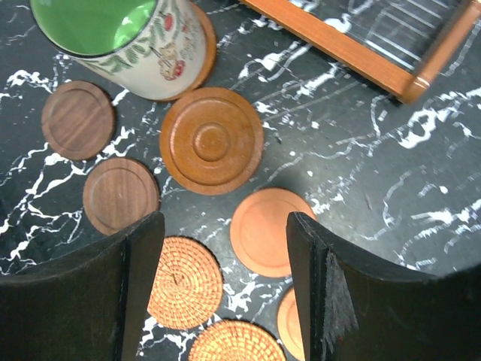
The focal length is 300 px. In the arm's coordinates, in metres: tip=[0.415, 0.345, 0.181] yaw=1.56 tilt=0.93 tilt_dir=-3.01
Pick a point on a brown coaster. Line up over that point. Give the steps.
Brown coaster: at (77, 114)
Where the gripper would land: (257, 205)
Gap right in the image: about -0.201 m
Gap up in the image: about 0.100 m
Image right, in the arm's axes = (cos(yaw), sin(yaw)) = (cos(1.56), sin(1.56)) = (0.011, 1.000)
Image up, in the arm's axes = (-sin(yaw), cos(yaw)) = (-1.000, 0.011)
Move = gap right * image right + gap up * image up = -0.201 * (0.011, 1.000) + 0.100 * (-1.000, 0.011) = (-0.102, -0.200) m
Target = tip + move = (0.415, 0.345) + (-0.102, -0.200) = (0.313, 0.145) m
Length of the move = sqrt((-0.102)^2 + (-0.200)^2) = 0.225 m
Lined up before moving (within 0.02 m)? 0.225 >= 0.02, so no
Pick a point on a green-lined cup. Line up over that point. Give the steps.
Green-lined cup: at (144, 44)
Where the gripper would land: (257, 205)
Gap right in the image: about -0.067 m
Gap up in the image: about 0.115 m
Image right, in the arm's axes = (cos(yaw), sin(yaw)) = (cos(1.56), sin(1.56)) = (0.011, 1.000)
Image up, in the arm's axes = (-sin(yaw), cos(yaw)) = (-1.000, 0.011)
Move = gap right * image right + gap up * image up = -0.067 * (0.011, 1.000) + 0.115 * (-1.000, 0.011) = (-0.116, -0.066) m
Target = tip + move = (0.415, 0.345) + (-0.116, -0.066) = (0.299, 0.279) m
Length of the move = sqrt((-0.116)^2 + (-0.066)^2) = 0.133 m
Lined up before moving (within 0.02 m)? 0.133 >= 0.02, so no
